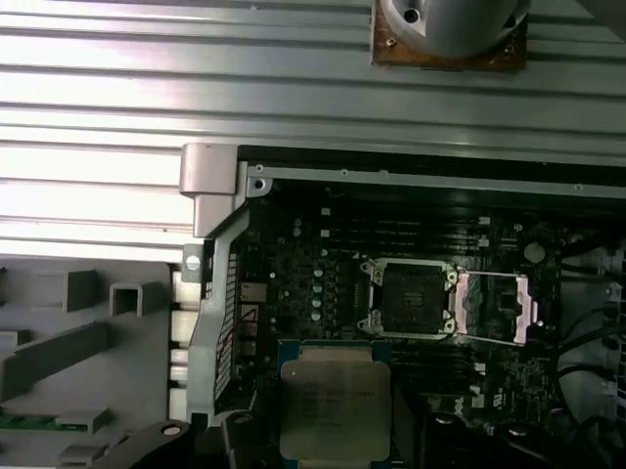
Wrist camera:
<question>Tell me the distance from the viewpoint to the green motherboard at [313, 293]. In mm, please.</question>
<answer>372 mm.</answer>
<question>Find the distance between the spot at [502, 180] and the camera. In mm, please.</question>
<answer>225 mm.</answer>
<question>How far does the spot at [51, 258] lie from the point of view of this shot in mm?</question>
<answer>399 mm.</answer>
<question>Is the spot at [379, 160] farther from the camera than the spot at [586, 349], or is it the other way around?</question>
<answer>The spot at [586, 349].</answer>
